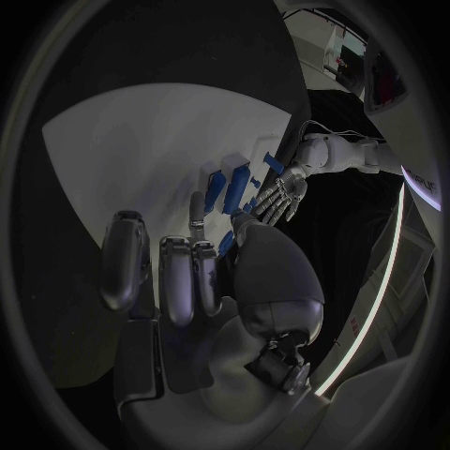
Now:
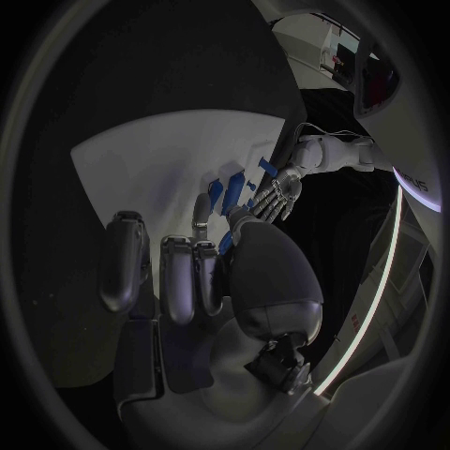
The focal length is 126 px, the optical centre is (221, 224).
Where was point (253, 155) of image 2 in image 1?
[259, 148]
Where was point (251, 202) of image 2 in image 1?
[254, 200]
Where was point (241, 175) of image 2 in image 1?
[246, 168]
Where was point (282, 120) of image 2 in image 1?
[288, 115]
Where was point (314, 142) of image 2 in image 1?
[320, 141]
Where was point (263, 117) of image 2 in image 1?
[270, 108]
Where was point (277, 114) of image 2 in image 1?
[284, 108]
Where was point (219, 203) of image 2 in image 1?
[221, 199]
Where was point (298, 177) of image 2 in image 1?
[303, 177]
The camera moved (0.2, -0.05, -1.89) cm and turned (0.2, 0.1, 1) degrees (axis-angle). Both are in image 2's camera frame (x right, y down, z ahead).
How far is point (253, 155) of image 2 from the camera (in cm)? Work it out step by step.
In image 1: (259, 148)
Lens distortion: too large to triangulate
Depth by eye ≈ 20.9 cm
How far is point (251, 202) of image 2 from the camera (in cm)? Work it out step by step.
In image 1: (254, 200)
Lens distortion: too large to triangulate
Depth by eye ≈ 34.8 cm
